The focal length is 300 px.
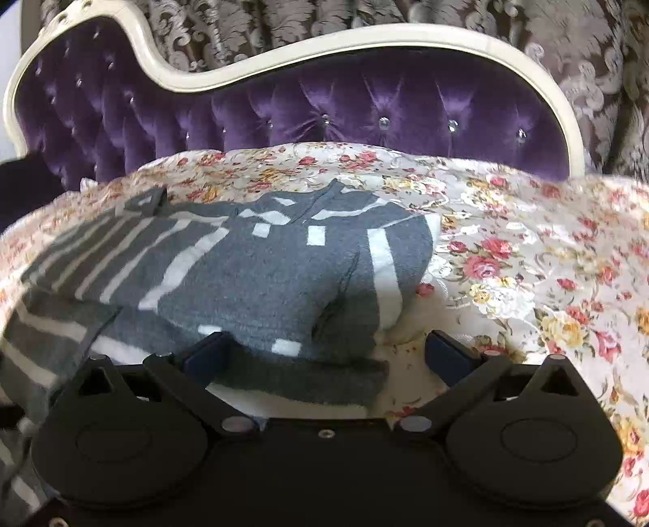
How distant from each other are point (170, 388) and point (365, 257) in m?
0.14

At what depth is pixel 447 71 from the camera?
1.045 feet

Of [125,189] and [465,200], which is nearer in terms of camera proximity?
[465,200]

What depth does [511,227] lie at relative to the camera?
0.704 ft

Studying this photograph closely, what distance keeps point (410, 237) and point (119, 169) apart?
0.67 m

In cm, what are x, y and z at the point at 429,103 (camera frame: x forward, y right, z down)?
(34.2, 13.3, -21.3)

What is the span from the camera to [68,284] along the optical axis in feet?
0.56

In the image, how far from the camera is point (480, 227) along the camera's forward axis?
0.22 m

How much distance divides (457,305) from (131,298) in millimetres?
187

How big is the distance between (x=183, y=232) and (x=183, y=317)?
0.259ft

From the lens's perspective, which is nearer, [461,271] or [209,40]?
[461,271]

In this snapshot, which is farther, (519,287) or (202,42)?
(202,42)

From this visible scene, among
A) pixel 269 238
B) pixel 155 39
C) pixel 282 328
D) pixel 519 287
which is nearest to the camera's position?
pixel 282 328

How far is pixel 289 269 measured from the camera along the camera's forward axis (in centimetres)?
17.4

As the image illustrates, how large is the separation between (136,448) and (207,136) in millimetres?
547

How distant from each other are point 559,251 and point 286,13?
19.76 inches

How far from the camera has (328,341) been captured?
0.13 m

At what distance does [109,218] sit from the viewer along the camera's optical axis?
0.813ft

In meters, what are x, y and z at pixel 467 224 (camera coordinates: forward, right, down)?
(0.224, 0.112, -0.033)

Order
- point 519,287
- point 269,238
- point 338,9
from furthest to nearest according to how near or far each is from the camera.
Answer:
1. point 338,9
2. point 269,238
3. point 519,287

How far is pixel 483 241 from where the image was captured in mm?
203

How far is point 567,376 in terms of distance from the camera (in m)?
0.06

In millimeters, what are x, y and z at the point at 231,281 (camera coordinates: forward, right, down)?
(164, -55, 9)
